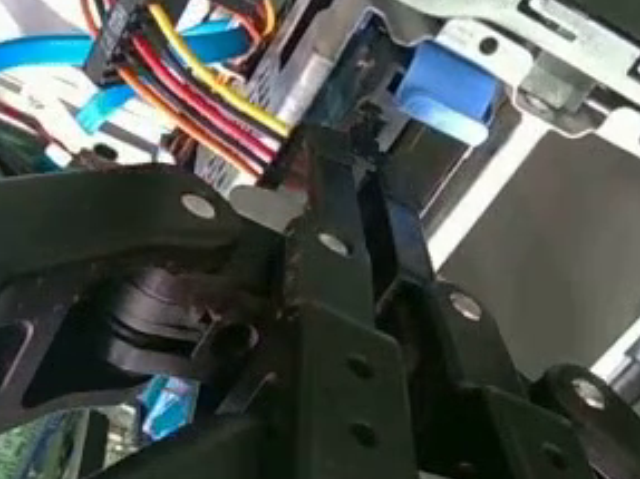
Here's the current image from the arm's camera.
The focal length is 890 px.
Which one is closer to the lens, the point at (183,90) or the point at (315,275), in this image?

point at (315,275)

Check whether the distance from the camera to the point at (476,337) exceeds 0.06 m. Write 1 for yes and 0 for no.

1

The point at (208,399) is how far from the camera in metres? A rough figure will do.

0.11

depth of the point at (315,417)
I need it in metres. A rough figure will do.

0.08

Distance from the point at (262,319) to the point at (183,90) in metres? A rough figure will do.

0.06

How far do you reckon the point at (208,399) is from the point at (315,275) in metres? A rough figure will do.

0.02

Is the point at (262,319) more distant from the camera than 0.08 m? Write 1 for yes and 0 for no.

1

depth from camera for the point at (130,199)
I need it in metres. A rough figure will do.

0.10

